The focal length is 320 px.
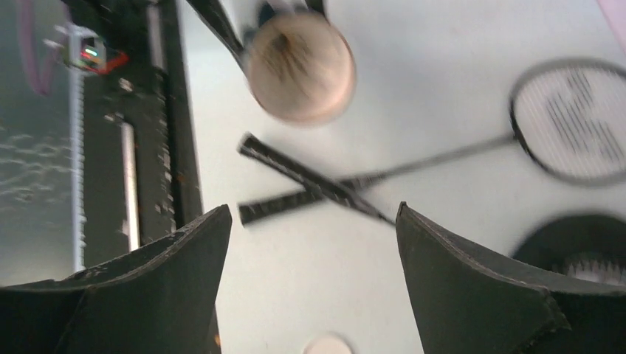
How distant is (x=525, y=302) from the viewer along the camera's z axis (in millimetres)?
59

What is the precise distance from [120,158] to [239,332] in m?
0.28

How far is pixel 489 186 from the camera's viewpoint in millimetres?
452

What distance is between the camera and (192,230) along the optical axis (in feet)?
0.36

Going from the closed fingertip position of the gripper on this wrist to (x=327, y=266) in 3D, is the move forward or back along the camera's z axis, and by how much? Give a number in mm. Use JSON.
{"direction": "forward", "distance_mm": 267}

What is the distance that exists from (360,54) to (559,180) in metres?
0.35

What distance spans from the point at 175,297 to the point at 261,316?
34.0cm

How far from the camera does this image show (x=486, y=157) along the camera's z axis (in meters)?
0.46

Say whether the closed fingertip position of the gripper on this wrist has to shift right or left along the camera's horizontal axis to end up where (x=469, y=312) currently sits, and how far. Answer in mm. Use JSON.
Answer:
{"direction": "right", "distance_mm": 40}

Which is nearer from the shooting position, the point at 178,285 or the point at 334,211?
the point at 178,285

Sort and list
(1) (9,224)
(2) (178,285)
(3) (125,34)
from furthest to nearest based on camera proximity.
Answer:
(3) (125,34) → (1) (9,224) → (2) (178,285)

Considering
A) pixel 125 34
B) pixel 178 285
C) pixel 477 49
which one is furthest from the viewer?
pixel 477 49

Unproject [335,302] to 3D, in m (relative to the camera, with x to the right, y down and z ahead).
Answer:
(0.025, 0.160, 0.406)

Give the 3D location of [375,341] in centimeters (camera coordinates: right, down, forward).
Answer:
(7.5, 20.5, 39.5)

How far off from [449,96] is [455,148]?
0.281 feet

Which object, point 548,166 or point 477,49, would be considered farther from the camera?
point 477,49

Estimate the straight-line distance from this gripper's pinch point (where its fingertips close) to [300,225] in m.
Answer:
0.28

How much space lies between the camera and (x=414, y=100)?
484 mm

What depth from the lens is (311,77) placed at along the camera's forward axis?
7.81 inches

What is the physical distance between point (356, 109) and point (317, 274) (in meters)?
0.24

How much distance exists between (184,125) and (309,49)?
338mm

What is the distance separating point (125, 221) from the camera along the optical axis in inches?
16.49

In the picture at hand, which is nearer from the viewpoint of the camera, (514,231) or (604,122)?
(514,231)

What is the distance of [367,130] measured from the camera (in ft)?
1.54

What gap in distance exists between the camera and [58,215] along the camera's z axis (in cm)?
41.8

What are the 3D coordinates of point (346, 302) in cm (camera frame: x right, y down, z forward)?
(4.0, 16.0, 40.6)

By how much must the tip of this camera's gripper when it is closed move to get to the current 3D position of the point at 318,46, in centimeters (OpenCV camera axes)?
(0.3, -9.4, 3.8)
